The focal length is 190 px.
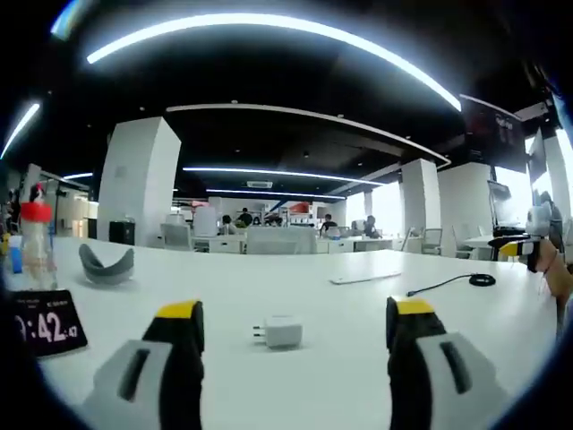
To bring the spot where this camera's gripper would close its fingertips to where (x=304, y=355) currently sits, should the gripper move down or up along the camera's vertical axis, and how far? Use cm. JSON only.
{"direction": "down", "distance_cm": 12.4}

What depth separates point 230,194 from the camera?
5.28 metres

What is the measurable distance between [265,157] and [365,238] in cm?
290.5

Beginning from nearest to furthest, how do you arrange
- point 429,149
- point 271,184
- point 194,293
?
point 194,293, point 429,149, point 271,184

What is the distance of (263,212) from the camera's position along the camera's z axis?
541.9 centimetres

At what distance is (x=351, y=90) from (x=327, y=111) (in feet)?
1.94

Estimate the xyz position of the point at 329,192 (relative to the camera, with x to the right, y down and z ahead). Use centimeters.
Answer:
(121.3, -69.5, 583.0)

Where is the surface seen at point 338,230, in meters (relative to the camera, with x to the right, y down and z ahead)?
(0.912, 0.312, 3.540)

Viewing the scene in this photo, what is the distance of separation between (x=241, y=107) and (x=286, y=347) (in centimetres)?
287.8

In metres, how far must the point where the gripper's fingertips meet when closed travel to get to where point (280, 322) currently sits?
0.13

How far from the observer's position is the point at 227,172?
493.8 cm

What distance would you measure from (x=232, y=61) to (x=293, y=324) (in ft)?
8.09

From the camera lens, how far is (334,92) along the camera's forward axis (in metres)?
2.19

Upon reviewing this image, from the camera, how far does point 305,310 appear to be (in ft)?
1.09

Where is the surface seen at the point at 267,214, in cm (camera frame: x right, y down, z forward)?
(-69.2, 0.6, 543.8)

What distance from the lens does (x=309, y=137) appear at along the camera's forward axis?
11.400ft

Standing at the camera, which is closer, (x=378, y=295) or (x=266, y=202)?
(x=378, y=295)

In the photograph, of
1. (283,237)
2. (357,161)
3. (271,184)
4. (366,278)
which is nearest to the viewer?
(366,278)

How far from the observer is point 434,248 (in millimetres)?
2712

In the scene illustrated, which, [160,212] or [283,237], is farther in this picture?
[160,212]

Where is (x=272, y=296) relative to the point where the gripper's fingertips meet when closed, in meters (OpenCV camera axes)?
(-0.040, 0.138, 0.279)

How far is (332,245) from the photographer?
101.80 inches

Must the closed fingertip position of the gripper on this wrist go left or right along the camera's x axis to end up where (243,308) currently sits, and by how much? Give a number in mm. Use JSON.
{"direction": "left", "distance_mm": 91}

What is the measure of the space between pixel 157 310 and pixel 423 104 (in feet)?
11.61

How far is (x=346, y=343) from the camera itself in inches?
8.16

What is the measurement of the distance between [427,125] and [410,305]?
3936 millimetres

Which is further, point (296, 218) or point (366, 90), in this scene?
point (296, 218)
